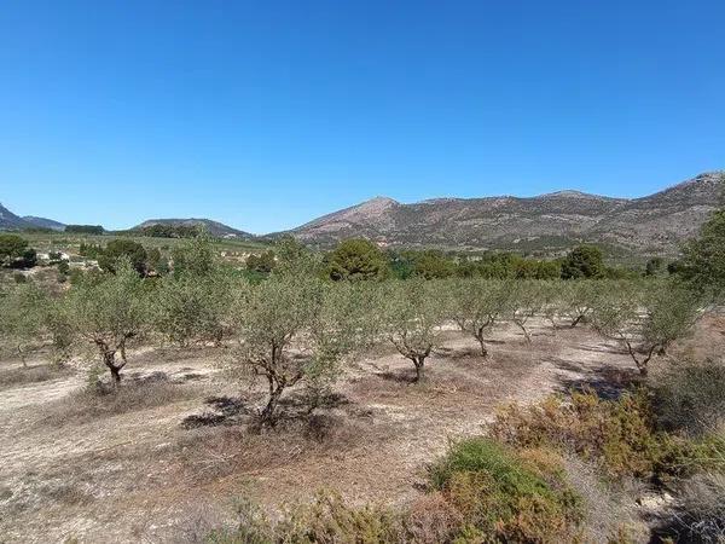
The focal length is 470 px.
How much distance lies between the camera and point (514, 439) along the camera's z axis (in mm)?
14328

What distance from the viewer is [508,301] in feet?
115

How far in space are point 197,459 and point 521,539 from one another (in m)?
10.6

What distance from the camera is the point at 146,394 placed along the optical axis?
22562 mm

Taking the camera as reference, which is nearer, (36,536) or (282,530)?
(282,530)

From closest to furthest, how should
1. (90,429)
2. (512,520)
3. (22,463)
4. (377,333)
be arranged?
(512,520), (22,463), (90,429), (377,333)

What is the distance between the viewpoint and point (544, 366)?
29.8 meters

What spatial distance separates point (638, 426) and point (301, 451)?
35.6 feet

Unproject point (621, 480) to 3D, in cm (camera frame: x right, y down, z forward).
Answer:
(714, 574, 1282)

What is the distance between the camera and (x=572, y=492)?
995cm

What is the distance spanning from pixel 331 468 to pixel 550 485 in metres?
6.71

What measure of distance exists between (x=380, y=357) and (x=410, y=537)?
935 inches

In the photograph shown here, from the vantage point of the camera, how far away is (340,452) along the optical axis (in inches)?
622

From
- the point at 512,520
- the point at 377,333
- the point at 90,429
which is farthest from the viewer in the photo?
the point at 377,333

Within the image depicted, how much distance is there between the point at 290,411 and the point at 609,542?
1396 cm

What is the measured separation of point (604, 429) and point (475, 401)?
785 centimetres

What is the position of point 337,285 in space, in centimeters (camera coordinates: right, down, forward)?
(-142, 80, 2673)

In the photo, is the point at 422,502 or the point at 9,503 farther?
the point at 9,503

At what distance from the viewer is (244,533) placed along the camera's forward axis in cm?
873

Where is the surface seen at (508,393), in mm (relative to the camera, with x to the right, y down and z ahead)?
(7270, 6064, 23250)

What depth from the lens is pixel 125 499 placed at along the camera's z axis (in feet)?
42.4

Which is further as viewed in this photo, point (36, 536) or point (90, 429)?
point (90, 429)

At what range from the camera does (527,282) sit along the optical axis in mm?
47875
